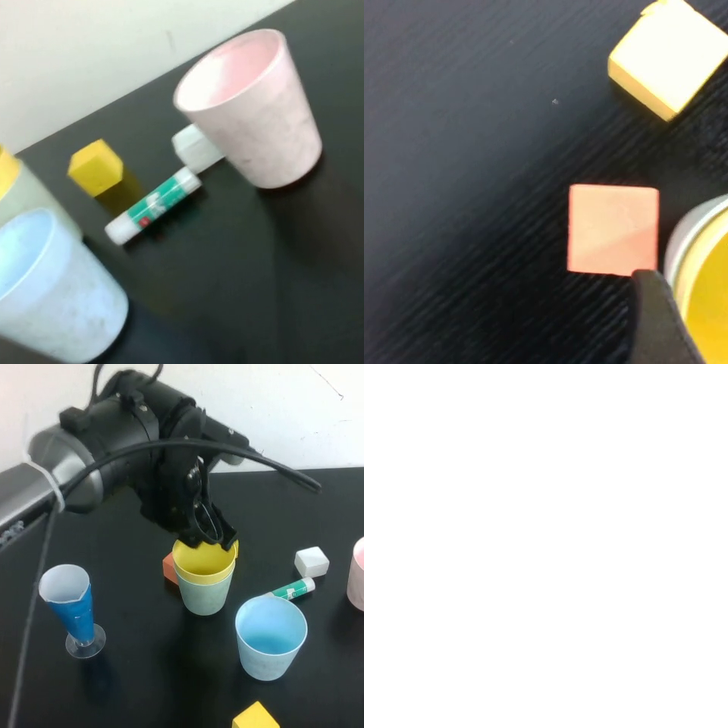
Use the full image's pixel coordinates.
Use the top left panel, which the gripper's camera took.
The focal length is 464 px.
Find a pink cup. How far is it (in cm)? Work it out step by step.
Position in the image: (249, 110)
Edge pixels: (219, 149), (297, 74)
Size in pixels = √((297 − 219)² + (149 − 74)²) = 108 px
Real size ≈ 6.0 cm
Depth = focal length × real size ÷ size in pixels = 464 × 6.0 ÷ 108 = 25.8 cm
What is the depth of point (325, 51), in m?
0.356
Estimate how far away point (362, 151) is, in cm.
26.5
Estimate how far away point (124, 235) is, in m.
0.337
